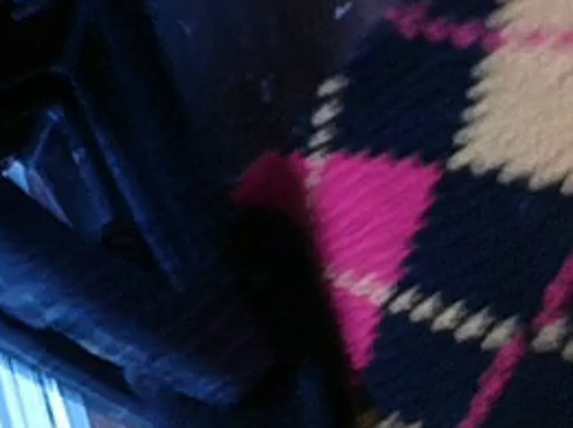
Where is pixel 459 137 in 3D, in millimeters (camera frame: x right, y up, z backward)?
(19, 8, -79)

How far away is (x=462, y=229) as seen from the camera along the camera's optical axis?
8.0 cm

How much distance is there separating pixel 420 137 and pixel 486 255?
0.051 ft

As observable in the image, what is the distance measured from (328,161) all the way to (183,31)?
0.055 meters

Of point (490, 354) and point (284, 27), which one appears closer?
point (490, 354)

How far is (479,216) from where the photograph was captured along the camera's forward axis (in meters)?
0.078

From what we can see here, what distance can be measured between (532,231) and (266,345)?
0.040 m

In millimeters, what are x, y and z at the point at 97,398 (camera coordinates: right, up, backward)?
(-25, -26, -97)

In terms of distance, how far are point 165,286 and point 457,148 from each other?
1.60 inches

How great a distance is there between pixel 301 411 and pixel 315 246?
0.021m

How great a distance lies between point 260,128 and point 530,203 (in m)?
0.055

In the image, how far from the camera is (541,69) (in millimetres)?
72

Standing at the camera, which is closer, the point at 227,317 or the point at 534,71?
the point at 534,71

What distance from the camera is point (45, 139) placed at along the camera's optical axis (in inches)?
5.01

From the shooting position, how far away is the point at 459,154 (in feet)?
0.261

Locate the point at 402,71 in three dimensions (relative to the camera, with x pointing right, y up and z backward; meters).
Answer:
(0.014, 0.016, -0.085)

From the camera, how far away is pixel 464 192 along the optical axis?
7.9 cm

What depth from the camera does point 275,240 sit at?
102 millimetres

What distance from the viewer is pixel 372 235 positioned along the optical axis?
0.089 m

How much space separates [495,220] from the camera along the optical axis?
3.03 inches

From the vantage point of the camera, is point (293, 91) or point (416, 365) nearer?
point (416, 365)
